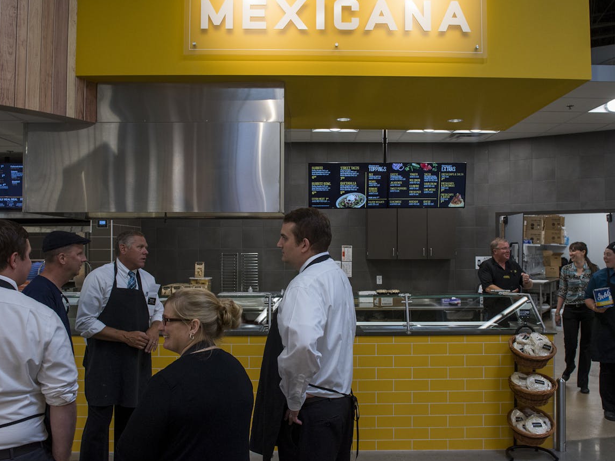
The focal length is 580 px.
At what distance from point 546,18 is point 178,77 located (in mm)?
2469

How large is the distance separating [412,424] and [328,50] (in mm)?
2822

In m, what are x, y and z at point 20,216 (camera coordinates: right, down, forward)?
(-2.81, -0.14, 5.74)

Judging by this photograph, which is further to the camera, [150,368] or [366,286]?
[366,286]

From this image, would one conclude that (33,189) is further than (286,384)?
Yes

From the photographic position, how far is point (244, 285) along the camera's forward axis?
9.52m

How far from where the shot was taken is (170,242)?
9.66 metres

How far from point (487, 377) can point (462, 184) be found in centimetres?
260

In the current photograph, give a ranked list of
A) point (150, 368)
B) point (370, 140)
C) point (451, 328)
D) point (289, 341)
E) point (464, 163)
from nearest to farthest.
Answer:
point (289, 341) < point (150, 368) < point (451, 328) < point (464, 163) < point (370, 140)

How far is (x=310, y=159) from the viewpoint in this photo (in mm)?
9768

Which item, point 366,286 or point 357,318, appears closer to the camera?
point 357,318

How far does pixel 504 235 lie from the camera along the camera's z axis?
9410 mm

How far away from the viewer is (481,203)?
9.59 meters

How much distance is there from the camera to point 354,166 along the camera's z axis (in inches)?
247

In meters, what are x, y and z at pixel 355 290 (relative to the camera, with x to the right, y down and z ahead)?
(0.79, 0.98, 9.53)

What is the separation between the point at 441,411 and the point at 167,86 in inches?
123

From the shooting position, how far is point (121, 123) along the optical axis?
402cm

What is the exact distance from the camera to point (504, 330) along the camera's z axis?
442cm

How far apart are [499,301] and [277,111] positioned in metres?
2.34

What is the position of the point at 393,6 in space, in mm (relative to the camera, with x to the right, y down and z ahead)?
(571, -1486, 3816)

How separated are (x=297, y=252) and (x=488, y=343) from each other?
242 centimetres

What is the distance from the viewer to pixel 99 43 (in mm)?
3799

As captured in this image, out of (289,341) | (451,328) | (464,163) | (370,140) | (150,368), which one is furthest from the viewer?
(370,140)
